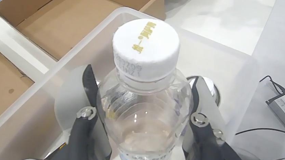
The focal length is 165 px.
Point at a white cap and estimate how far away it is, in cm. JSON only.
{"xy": [146, 51], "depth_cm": 7.6}
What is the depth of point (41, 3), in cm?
42.3
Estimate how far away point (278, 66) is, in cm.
105.7
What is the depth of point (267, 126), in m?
0.887
